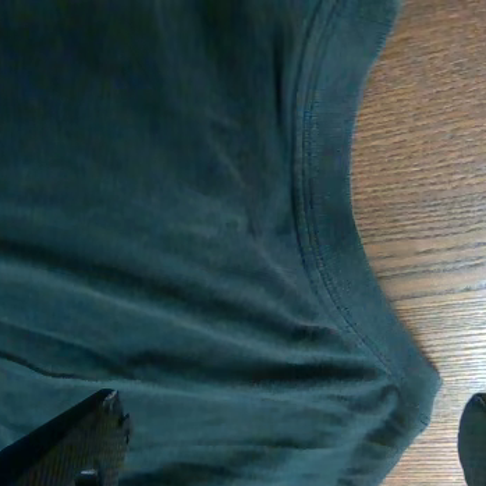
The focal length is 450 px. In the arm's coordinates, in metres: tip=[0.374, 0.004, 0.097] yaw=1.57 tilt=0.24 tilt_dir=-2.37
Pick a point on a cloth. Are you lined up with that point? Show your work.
Cloth: at (106, 244)
Spot straight below the gripper: (334, 269)
Gap right in the image ~ -0.104 m
Gap up in the image ~ 0.007 m
Image right, in the arm's axes = (cos(yaw), sin(yaw)) = (cos(1.57), sin(1.57)) = (0.001, 1.000)
Image up, in the arm's axes = (-sin(yaw), cos(yaw)) = (-1.000, 0.001)
Move = gap right * image right + gap up * image up = -0.104 * (0.001, 1.000) + 0.007 * (-1.000, 0.001) = (-0.007, -0.104) m
New position = tip + move = (0.374, 0.004) + (-0.007, -0.104) = (0.367, -0.100) m
Distance to move = sqrt((-0.007)**2 + (-0.104)**2) = 0.104 m
Lined up (within 0.02 m)? 0.104 >= 0.02, so no
